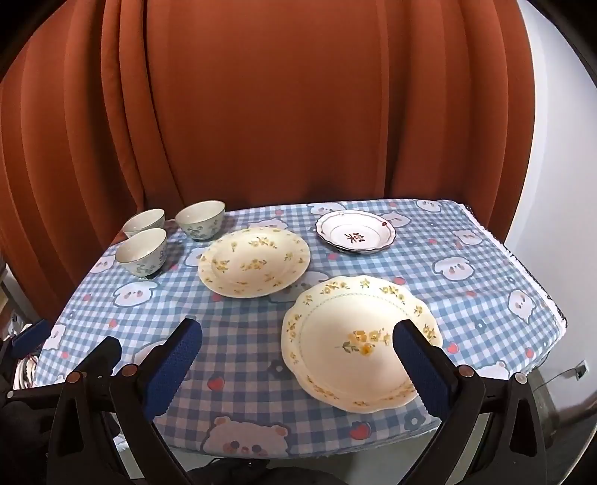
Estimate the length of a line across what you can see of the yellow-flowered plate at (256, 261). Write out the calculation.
Physical span ≈ 20.4 cm
Edges: (199, 271), (310, 253)
Apparent span = √((310 − 199)² + (271 − 253)²) = 112 px
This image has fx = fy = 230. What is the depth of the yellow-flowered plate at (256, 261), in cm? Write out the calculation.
Depth = focal length × physical span ÷ apparent span = 230 × 20.4 ÷ 112 = 41.9 cm
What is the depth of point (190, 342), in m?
0.09
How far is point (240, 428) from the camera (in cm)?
20.4
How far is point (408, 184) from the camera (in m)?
0.65
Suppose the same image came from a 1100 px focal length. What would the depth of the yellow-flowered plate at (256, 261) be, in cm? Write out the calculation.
Depth = focal length × physical span ÷ apparent span = 1100 × 20.4 ÷ 112 = 200.4 cm
